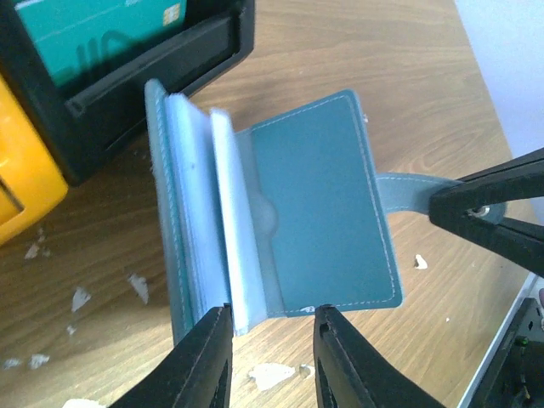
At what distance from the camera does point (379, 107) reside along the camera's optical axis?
0.30 meters

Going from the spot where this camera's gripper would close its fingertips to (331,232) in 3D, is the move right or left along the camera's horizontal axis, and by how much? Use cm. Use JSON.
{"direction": "right", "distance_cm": 2.5}

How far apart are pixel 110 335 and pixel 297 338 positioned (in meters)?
0.10

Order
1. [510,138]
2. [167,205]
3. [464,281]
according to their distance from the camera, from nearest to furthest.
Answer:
[167,205] → [464,281] → [510,138]

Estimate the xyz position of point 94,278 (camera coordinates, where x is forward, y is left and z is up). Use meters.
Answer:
(0.142, 0.075, -0.030)

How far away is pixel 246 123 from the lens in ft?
0.68

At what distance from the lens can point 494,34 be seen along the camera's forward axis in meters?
0.50

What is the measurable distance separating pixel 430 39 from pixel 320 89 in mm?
242

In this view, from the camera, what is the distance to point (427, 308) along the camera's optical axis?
0.28m

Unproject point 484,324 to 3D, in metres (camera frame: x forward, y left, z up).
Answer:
(0.336, -0.218, -0.119)

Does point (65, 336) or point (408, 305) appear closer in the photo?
point (65, 336)

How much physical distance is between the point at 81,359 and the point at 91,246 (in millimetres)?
46

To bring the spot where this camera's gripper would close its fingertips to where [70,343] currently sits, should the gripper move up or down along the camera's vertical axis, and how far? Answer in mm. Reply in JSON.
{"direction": "down", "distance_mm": 20}

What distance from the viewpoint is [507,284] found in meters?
0.39

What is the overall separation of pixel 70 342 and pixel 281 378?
0.359 ft

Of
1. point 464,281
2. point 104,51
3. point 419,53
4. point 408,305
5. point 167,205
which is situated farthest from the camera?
point 419,53

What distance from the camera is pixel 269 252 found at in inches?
6.04

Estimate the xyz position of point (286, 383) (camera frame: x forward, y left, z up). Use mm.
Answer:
(186, -9, -99)

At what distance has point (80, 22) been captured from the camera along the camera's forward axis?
0.387 ft

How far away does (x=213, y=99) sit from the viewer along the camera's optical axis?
197 mm

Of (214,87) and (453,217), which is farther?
(214,87)

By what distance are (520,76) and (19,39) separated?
24.29 inches

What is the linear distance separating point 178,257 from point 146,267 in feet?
0.18

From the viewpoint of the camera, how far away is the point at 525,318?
381 millimetres

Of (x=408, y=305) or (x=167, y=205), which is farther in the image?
(x=408, y=305)

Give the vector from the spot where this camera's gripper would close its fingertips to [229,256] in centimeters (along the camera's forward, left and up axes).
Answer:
(2.9, 1.6, 1.6)

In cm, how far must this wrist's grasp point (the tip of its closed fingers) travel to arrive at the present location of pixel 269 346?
10.0
